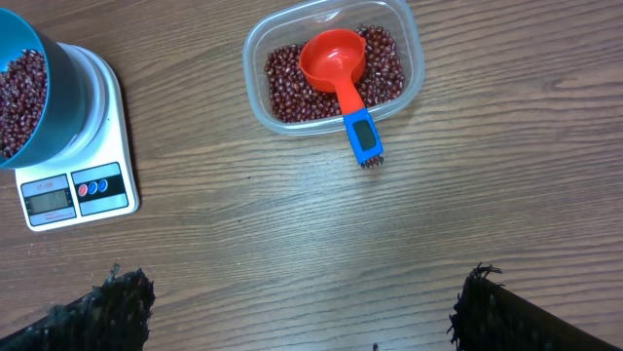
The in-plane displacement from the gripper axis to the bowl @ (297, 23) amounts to 0.013 m left and 0.077 m up.
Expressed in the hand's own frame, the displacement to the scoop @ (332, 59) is 0.023 m right, 0.043 m up and 0.278 m forward.
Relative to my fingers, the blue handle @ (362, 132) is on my right.
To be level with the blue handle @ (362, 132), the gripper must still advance 0.180 m.
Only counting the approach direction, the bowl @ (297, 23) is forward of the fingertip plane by 0.262 m.
